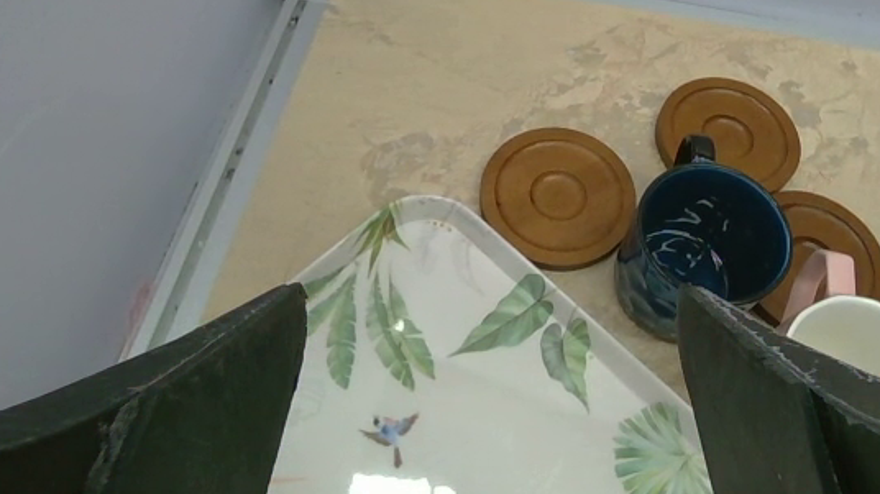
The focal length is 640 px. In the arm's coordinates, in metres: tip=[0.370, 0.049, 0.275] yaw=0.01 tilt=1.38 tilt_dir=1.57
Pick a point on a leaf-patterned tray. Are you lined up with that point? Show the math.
Leaf-patterned tray: pixel (468, 414)
Spot straight below the gripper: (476, 461)
Gap right in the picture ≈ -0.006 m
Gap up in the picture ≈ 0.026 m
Picture right, in the arm's axes = (cos(yaw), sin(yaw)) = (cos(0.01), sin(0.01)) = (1.000, 0.010)
Picture up, in the arm's axes = (-sin(yaw), cos(yaw)) = (-0.010, 1.000)
Move = gap right × picture right + gap up × picture up = -0.006 × (1.000, 0.010) + 0.026 × (-0.010, 1.000) = (-0.006, 0.026) m
Goal = tip + move = (0.370, 0.049) + (-0.006, 0.026) = (0.364, 0.075) m
Distance to move = √((-0.006)² + 0.026²) = 0.027 m
Lined up (within 0.02 m)? 0.027 ≥ 0.02, so no
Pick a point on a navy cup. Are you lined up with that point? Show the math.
Navy cup: pixel (708, 228)
Spot straight below the gripper: (476, 461)
Gap right in the picture ≈ 0.143 m
Gap up in the picture ≈ 0.134 m
Picture right, in the arm's axes = (cos(yaw), sin(yaw)) = (cos(0.01), sin(0.01)) = (1.000, 0.010)
Picture up, in the arm's axes = (-sin(yaw), cos(yaw)) = (-0.010, 1.000)
Move = gap right × picture right + gap up × picture up = 0.143 × (1.000, 0.010) + 0.134 × (-0.010, 1.000) = (0.142, 0.135) m
Goal = tip + move = (0.370, 0.049) + (0.142, 0.135) = (0.512, 0.184) m
Distance to move = √(0.142² + 0.135²) = 0.196 m
Lined up (within 0.02 m)? 0.196 ≥ 0.02, so no
